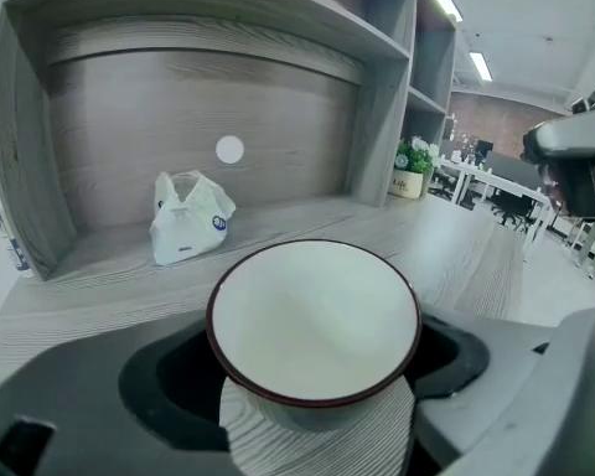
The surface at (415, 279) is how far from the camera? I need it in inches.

8.8in

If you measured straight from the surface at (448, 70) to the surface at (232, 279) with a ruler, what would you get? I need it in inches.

28.5in

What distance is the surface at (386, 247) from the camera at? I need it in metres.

0.283m

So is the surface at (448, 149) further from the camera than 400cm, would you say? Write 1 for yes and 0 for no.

0

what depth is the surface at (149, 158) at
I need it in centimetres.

24.6cm

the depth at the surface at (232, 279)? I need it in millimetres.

90mm

